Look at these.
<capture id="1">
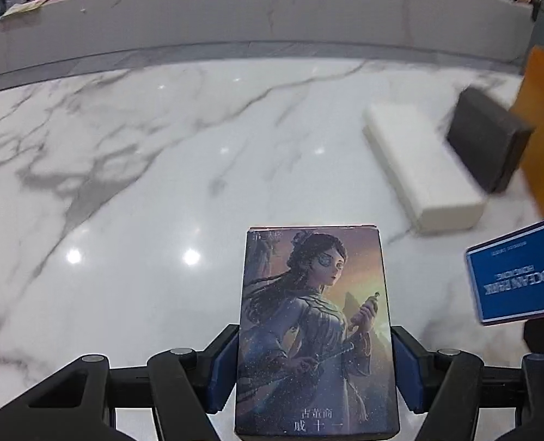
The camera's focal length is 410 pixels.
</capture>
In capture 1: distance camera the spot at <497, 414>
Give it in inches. About 7.4 inches from the camera.
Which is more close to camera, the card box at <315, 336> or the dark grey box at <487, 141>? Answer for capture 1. The card box, by the look of it.
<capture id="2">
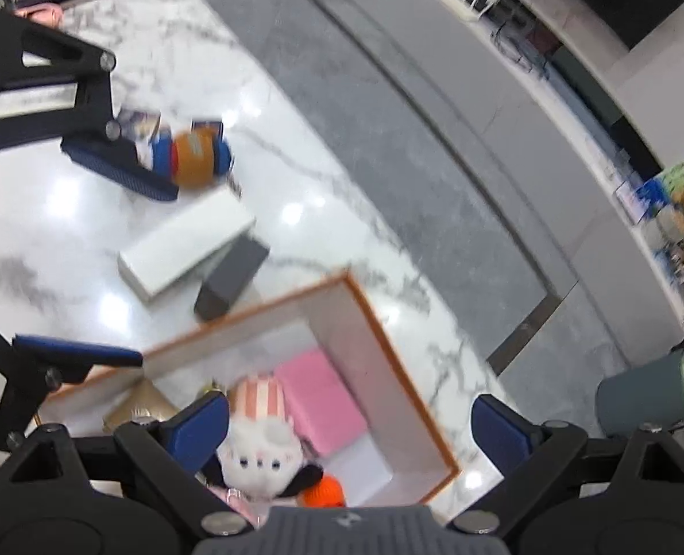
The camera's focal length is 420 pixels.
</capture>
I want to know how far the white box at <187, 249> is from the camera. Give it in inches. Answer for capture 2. Roughly 16.9 inches.
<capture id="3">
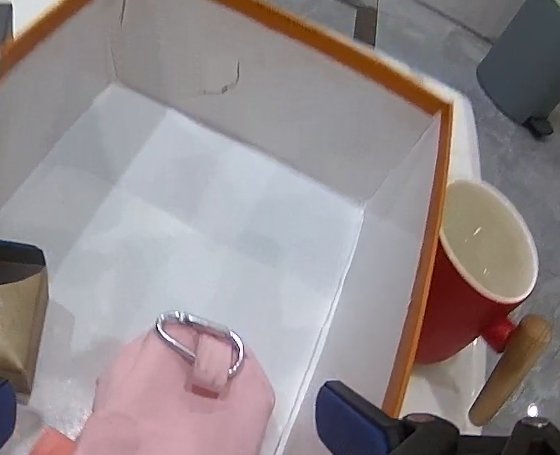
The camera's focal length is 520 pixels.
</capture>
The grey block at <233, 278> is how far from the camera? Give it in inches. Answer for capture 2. The camera is 15.3 inches from the grey block at <233, 278>.
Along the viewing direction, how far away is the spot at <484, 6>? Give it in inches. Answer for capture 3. I'd estimate 52.8 inches.
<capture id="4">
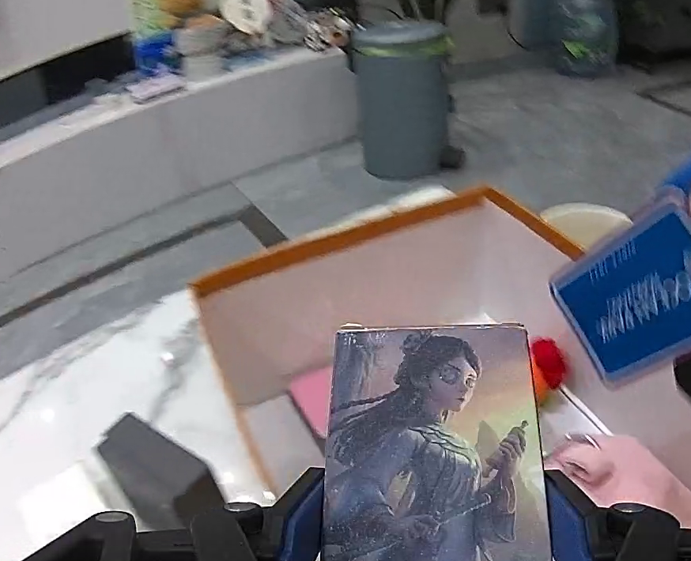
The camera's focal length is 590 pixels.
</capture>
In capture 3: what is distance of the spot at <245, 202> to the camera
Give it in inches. The camera is 13.3 inches from the spot at <245, 202>.
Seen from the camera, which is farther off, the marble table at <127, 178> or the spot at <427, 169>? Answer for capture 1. the marble table at <127, 178>
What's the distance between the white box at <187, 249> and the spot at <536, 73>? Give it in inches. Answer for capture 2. Looks like 58.5 inches.
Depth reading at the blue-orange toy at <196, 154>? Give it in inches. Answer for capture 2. About 17.8 inches from the camera.
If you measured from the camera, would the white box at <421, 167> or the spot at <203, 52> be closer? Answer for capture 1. The white box at <421, 167> is nearer.
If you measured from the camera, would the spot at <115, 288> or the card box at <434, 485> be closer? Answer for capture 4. The card box at <434, 485> is closer to the camera.
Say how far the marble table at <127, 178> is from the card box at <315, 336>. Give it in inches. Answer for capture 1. Around 10.9 inches.
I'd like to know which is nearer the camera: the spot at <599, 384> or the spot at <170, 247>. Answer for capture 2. The spot at <170, 247> is closer.
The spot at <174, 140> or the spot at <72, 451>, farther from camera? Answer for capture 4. It's the spot at <174, 140>.
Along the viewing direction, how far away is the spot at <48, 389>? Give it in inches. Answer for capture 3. The camera is 9.3 inches from the spot at <48, 389>.
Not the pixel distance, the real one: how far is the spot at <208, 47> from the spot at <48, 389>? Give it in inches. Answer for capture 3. The distance is about 8.7 inches.
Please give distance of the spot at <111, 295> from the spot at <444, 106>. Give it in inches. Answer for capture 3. Roughly 8.7 inches in a straight line.
